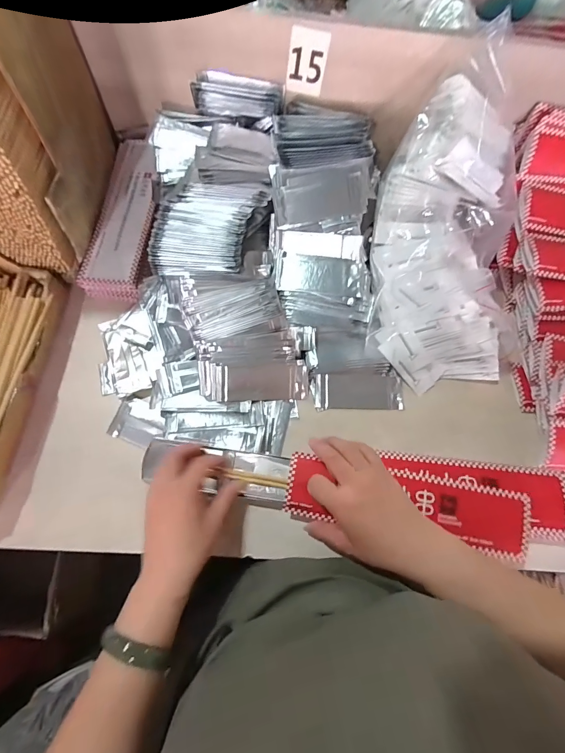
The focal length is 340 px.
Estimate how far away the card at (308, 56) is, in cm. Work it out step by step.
Edge pixels: (312, 27), (301, 94)
True size ≈ 9.1 cm
Size in the image = √((312 − 301)² + (94 − 27)²) = 68 px
Distance = focal length × true size / size in the image = 340 × 9.1 / 68 = 45.5 cm
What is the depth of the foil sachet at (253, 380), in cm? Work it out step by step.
Edge pixels: (199, 381), (308, 380)
True size ≈ 14.7 cm
Size in the image = √((308 − 199)² + (381 − 380)²) = 109 px
Distance = focal length × true size / size in the image = 340 × 14.7 / 109 = 45.9 cm
